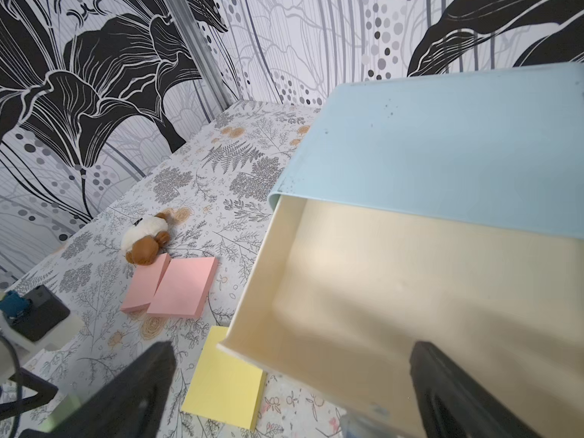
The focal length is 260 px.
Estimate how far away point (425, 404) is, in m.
0.087
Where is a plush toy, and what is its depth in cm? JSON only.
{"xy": [145, 237], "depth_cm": 40.0}
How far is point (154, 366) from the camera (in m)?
0.083
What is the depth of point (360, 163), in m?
0.157
